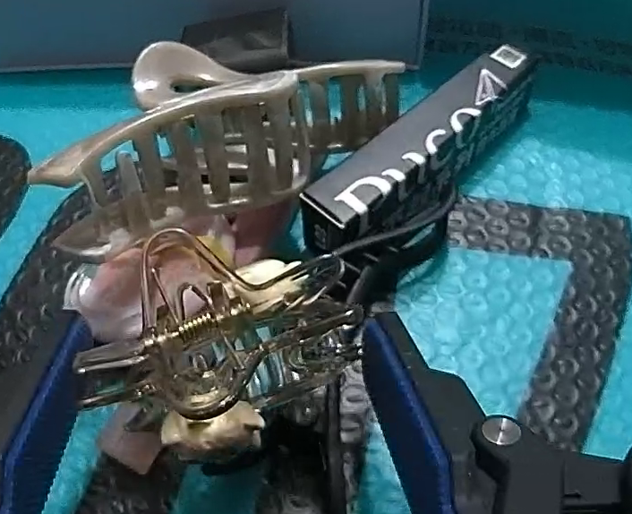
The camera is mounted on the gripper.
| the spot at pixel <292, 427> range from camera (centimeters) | 13.0 |
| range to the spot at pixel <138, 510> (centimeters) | 13.0 |
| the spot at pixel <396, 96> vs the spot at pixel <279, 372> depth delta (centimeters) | 7.1 |
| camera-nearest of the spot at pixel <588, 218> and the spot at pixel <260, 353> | spot at pixel <260, 353> |
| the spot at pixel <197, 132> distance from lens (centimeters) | 14.0 |
